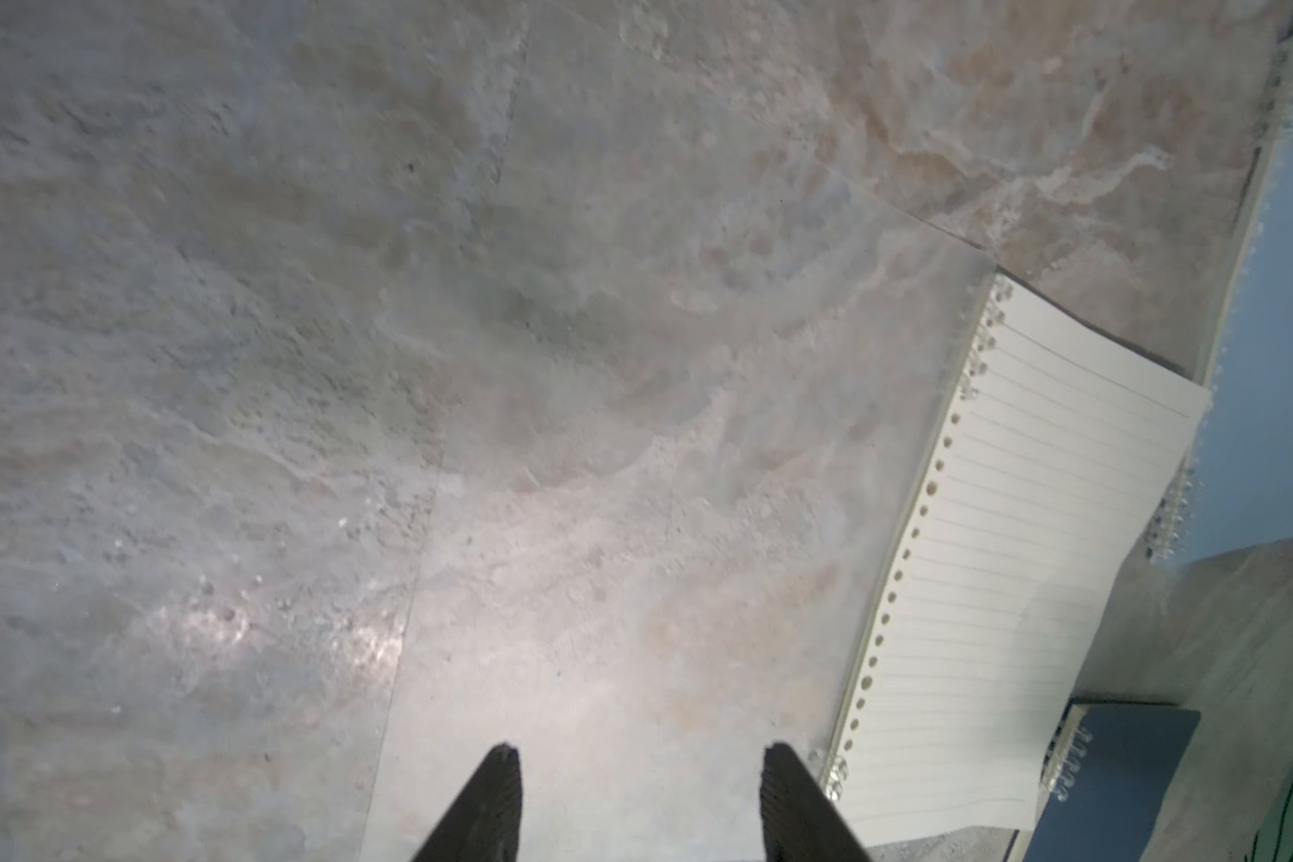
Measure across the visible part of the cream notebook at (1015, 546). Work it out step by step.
Real size ≈ 25.6 cm
Endpoints: (895, 840), (1102, 336)
Apparent size = √((1102 − 895)² + (840 − 336)²) = 545 px
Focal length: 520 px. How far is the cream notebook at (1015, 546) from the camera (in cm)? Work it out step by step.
Depth = focal length × real size ÷ apparent size = 520 × 25.6 ÷ 545 = 24.4 cm
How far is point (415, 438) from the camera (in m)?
0.148
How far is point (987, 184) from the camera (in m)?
0.197
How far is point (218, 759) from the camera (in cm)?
15.0
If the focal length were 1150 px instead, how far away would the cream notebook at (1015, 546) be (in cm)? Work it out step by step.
Depth = focal length × real size ÷ apparent size = 1150 × 25.6 ÷ 545 = 54.0 cm
